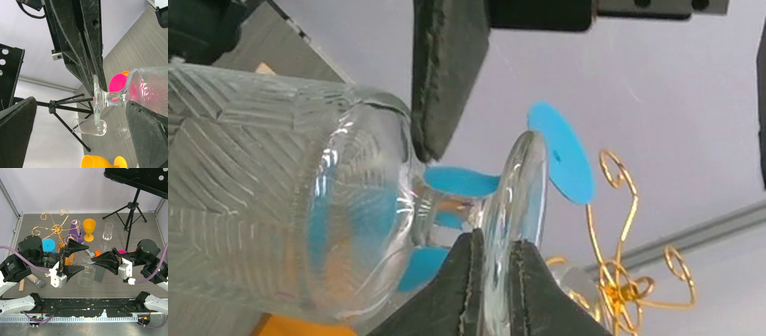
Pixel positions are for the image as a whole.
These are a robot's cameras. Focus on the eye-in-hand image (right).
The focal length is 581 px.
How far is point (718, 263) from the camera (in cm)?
95.1
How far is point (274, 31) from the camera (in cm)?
70.7
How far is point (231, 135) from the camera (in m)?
0.142
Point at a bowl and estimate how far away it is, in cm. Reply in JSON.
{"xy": [234, 197], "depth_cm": 13.8}
